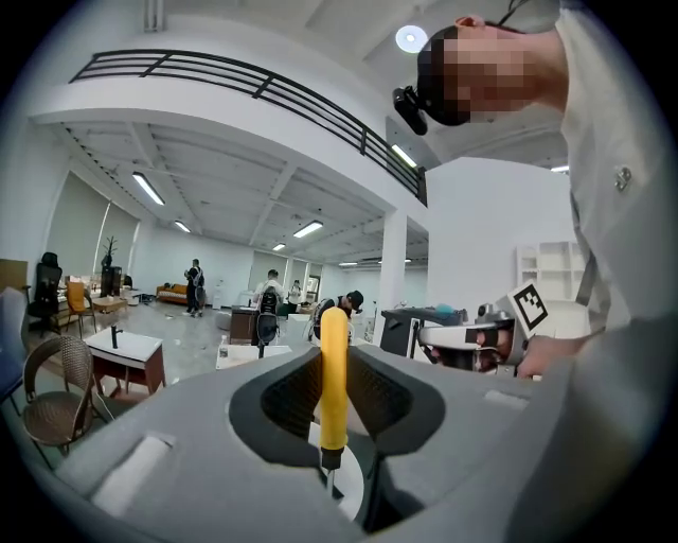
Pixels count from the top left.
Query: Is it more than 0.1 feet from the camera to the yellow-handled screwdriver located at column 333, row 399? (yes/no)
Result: Yes
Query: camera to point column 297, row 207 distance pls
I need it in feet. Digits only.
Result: 9.0
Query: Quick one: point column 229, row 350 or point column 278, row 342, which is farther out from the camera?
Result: point column 278, row 342
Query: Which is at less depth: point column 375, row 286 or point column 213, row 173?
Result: point column 213, row 173
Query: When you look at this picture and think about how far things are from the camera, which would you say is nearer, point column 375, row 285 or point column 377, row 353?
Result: point column 377, row 353
